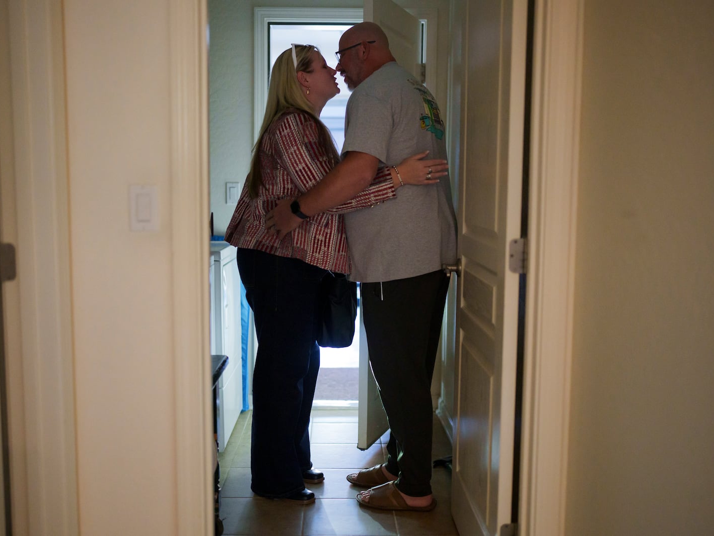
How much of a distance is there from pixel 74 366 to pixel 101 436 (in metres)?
0.17

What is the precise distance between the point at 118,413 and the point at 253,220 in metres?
0.91

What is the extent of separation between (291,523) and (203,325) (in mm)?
1092

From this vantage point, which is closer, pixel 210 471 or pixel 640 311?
pixel 640 311

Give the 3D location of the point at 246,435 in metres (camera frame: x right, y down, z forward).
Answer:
(-0.53, 0.80, 2.99)

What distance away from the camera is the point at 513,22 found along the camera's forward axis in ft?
4.87

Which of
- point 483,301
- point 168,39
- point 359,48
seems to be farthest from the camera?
point 359,48

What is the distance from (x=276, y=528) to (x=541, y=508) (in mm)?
1018

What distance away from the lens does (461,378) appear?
2080 millimetres

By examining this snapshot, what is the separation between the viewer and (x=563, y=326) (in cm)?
147

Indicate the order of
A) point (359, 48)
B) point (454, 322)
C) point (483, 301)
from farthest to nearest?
1. point (454, 322)
2. point (359, 48)
3. point (483, 301)

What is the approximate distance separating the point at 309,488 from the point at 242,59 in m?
2.22

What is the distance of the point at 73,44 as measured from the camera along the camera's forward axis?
4.44ft

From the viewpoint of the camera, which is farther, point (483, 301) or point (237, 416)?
point (237, 416)

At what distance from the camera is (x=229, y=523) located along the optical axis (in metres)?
2.18

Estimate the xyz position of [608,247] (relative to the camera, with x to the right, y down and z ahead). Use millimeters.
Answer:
(521, -42, 1303)

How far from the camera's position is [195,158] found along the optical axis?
137 cm

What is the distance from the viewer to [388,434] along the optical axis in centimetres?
315

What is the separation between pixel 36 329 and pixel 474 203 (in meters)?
1.23

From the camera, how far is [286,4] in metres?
3.34

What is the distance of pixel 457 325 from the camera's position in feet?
7.09

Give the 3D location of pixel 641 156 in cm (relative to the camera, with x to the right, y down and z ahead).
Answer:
(53, -21, 117)

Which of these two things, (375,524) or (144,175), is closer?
(144,175)
